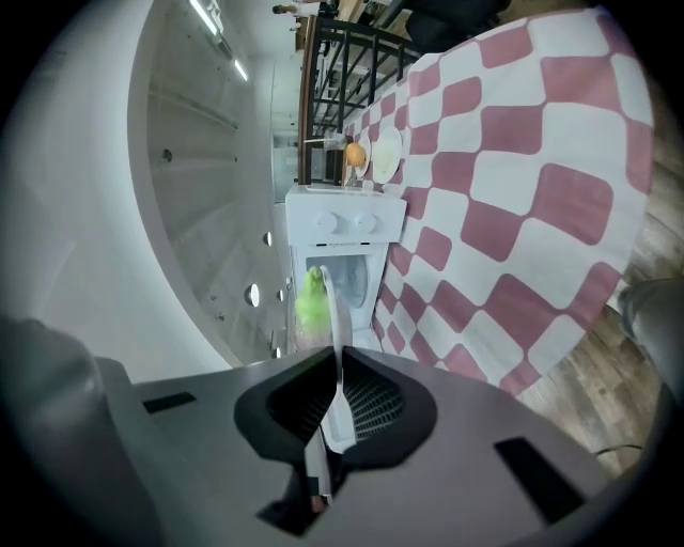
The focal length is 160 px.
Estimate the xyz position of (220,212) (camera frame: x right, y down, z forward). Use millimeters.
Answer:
(-2837, -1351, 3101)

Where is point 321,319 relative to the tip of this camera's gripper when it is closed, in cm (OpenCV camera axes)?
(-0.9, -1.7, 0.7)

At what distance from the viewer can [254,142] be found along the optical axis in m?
3.416

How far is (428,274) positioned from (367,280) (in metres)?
0.201

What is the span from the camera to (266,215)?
15.190 feet

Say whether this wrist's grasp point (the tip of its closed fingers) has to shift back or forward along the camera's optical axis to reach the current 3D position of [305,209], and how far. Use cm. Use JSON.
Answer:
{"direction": "forward", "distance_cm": 16.3}

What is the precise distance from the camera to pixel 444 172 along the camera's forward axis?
0.219 m

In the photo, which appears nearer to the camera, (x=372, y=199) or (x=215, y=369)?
(x=372, y=199)

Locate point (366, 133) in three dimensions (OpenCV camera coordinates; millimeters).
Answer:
(82, -489, 470)

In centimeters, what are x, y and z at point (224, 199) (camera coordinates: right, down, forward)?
(-286.4, -172.5, 322.0)

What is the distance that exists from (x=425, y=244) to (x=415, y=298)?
0.396 ft

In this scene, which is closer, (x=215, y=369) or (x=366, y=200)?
(x=366, y=200)

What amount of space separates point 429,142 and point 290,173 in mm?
5673

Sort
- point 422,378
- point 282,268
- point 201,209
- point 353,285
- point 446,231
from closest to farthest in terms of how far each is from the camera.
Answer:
1. point 422,378
2. point 446,231
3. point 353,285
4. point 201,209
5. point 282,268

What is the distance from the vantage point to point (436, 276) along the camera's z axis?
10.60 inches

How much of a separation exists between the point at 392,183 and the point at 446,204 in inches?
7.18

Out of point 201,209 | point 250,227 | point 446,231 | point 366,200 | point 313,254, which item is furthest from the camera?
point 250,227

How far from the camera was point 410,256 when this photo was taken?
0.340 meters

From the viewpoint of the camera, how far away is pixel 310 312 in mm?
113

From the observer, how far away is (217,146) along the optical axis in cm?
248.7

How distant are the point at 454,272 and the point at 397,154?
29.7cm

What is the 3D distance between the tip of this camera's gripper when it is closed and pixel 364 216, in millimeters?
243

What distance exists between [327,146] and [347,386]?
32.29 inches

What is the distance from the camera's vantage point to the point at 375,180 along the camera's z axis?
441 millimetres

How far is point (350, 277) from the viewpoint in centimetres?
62.3

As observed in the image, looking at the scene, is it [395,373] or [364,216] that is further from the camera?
[364,216]

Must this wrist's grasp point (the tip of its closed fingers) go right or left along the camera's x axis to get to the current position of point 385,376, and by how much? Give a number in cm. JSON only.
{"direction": "right", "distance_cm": 2.7}
